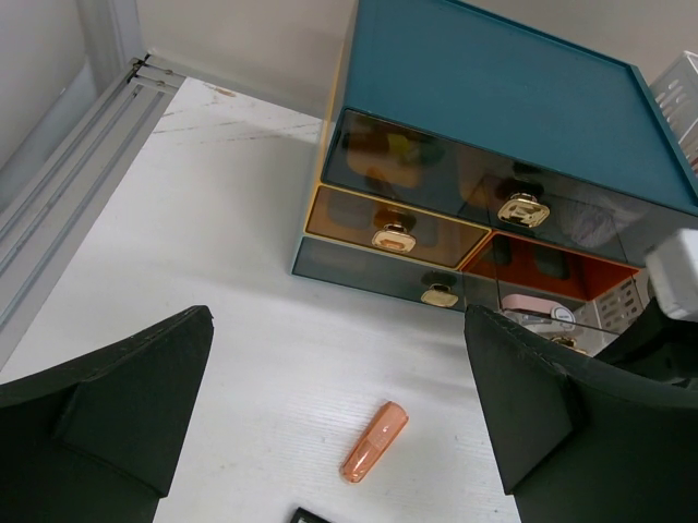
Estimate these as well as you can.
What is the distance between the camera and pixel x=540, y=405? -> about 9.2 cm
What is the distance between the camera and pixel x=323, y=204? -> about 37.4 cm
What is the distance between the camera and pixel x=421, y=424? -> about 43.1 cm
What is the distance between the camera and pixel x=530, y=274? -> about 46.5 cm
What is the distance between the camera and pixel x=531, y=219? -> about 35.0 cm
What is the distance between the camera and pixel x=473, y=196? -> about 35.4 cm
